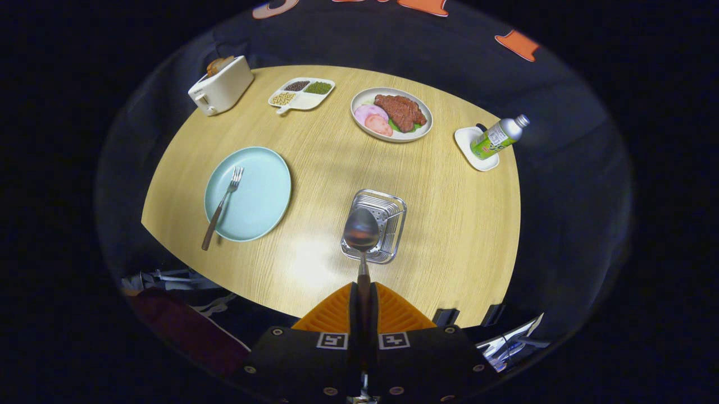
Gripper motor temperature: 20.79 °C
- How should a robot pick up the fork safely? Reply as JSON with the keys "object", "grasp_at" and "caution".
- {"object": "fork", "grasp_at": "the dark handle sticking out past the plate's rim", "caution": "lift gently so the plate is not dragged or tipped"}
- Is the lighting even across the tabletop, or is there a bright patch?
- The tabletop is well lit, with a bright patch of glare toward the near side.
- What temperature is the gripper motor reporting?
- 20.79 °C
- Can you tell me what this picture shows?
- A wide-angle view from a gripper shows a light wood table set with a plate and fork, a dish of food, a sectioned tray, a white container, a bottle and a wire basket, with a spoon in front of the gripper.
- What's the depth of the round table seen at <314, 151> in this frame? I need it in cm. Answer in JSON.
- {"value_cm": 35.3}
- The bottle seen at <499, 136> vs pixel <481, 266>, which is nearer the lens? Answer in JSON.
- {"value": "bottle seen at <499, 136>"}
